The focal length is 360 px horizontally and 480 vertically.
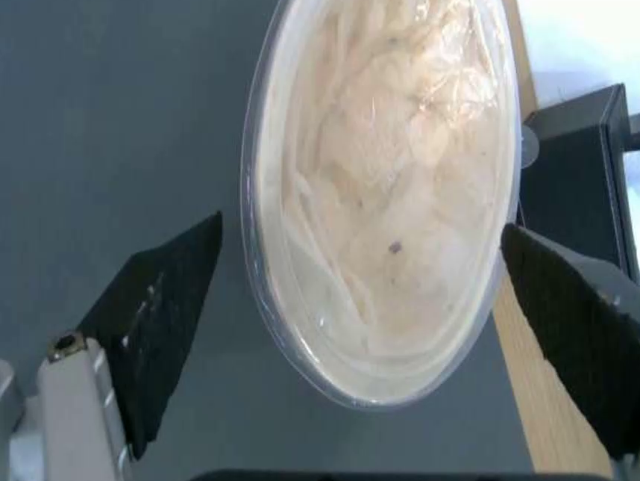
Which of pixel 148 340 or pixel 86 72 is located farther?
pixel 86 72

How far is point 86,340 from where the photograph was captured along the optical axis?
79mm

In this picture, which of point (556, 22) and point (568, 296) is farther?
point (556, 22)

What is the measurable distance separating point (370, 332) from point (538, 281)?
69 mm

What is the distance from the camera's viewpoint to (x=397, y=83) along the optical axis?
7.17 inches

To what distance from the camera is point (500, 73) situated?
19.6cm

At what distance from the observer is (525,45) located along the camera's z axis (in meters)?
0.439

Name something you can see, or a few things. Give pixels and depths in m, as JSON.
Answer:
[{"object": "bowl", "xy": [383, 182], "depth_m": 0.181}]

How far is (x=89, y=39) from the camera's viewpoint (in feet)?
0.444

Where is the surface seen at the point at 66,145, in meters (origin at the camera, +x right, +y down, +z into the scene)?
(-0.089, -0.025, 0.129)

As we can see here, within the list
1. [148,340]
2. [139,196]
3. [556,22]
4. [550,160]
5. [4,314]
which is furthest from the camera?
[556,22]

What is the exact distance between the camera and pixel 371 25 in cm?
16.6

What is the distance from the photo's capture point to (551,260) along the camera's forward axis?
0.324 ft

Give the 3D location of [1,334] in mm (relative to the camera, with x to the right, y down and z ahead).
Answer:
(-99, 22, 116)

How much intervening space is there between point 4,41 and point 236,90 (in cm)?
8.2

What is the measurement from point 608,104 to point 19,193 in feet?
1.447

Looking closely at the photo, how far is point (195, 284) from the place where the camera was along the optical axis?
0.110 m

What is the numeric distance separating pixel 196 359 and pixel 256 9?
12.9 cm
